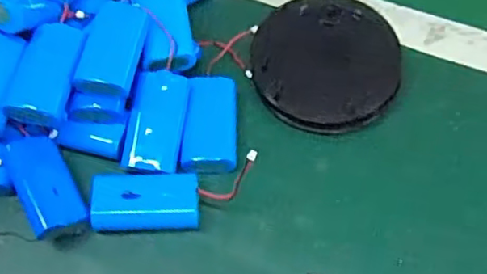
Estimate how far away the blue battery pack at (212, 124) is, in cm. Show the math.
Opposite edges: (208, 76), (208, 173)
Physical span ~ 6.7 cm
Apparent span = 173 - 76 = 97 px
Focal length ~ 620 px
Depth = focal length * physical span / apparent span = 620 * 6.7 / 97 = 42.8 cm
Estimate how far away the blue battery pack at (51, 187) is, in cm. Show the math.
Opposite edges: (23, 137), (66, 233)
Physical span ~ 6.8 cm
Apparent span = sqrt((66 - 23)**2 + (233 - 137)**2) = 105 px
Depth = focal length * physical span / apparent span = 620 * 6.8 / 105 = 40.2 cm
